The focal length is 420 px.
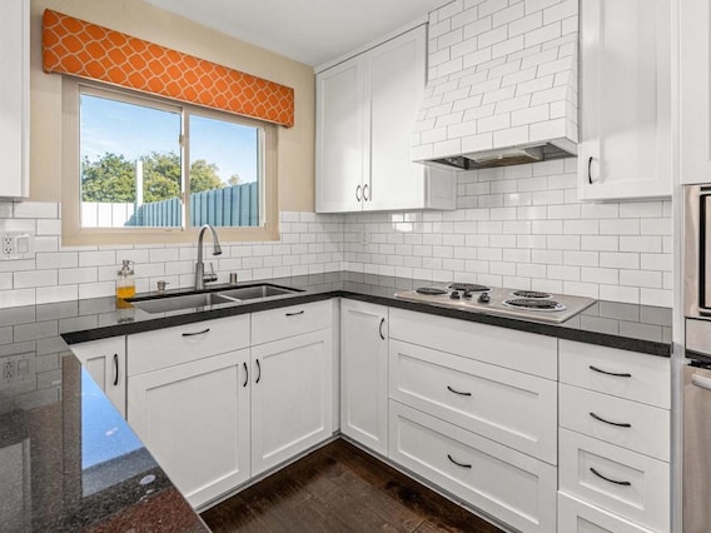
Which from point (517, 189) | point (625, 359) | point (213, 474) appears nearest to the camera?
point (625, 359)

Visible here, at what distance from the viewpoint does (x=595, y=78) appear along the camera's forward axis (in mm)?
1755

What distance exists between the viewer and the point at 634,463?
1428 millimetres

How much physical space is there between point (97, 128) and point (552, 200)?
242 cm

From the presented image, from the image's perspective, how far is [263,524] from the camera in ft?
6.06

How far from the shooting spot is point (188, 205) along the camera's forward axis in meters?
2.54

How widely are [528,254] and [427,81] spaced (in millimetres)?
1113

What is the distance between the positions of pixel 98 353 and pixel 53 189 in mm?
957

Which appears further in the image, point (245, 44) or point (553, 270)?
point (245, 44)

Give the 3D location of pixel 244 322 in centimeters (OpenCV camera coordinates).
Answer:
(-53, 27, 201)

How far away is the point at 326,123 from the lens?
9.88 ft

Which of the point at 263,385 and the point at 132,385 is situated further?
the point at 263,385

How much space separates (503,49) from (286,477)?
2425mm

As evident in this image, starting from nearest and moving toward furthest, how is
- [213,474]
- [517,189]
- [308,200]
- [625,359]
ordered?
[625,359], [213,474], [517,189], [308,200]

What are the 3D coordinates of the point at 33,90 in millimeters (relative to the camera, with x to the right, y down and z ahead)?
(-1482, -808, 1925)

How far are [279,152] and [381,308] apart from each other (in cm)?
141

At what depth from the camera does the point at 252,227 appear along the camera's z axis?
113 inches

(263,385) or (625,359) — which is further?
(263,385)

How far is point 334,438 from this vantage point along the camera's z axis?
8.30ft

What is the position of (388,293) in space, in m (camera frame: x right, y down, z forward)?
(0.18, 0.15, 2.31)

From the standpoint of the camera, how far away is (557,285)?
7.19 ft

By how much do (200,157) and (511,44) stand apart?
186 centimetres

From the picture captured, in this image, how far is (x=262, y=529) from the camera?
71.6 inches
